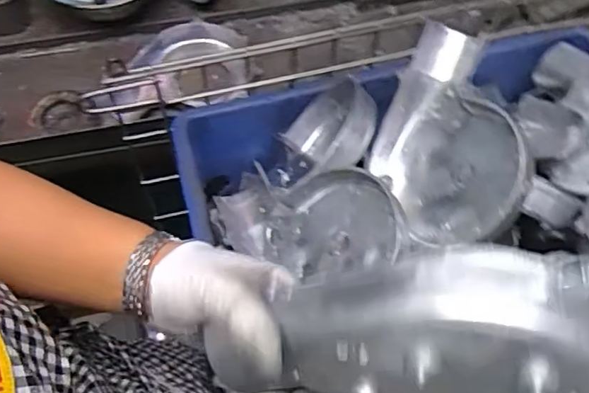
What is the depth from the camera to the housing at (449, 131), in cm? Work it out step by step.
Edge pixels: (438, 21), (438, 244)
True size parallel to the image plane ≈ 21.0 cm
Size in the image = 244 - 21 = 223 px
Focal length ≈ 560 px
Distance = focal length * true size / size in the image = 560 * 21.0 / 223 = 52.7 cm
